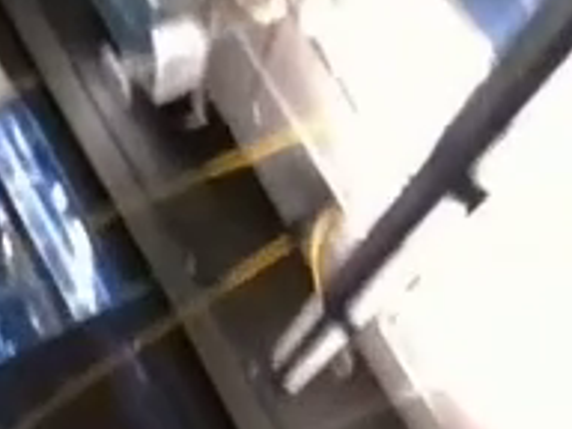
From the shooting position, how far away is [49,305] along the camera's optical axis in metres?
4.38

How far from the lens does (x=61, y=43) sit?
483.1cm

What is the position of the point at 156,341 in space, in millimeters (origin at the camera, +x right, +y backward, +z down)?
(-610, -4521, 593)

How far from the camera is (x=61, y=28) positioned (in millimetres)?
4853

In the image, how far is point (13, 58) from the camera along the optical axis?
15.508 feet

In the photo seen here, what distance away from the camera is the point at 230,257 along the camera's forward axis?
475.3cm

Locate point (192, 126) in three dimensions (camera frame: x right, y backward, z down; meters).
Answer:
(-0.481, -4.928, -0.437)

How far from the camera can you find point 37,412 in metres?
4.21

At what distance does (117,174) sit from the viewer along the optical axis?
471.0 cm

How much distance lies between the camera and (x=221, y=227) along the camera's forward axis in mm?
4787

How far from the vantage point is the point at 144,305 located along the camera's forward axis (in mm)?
4550
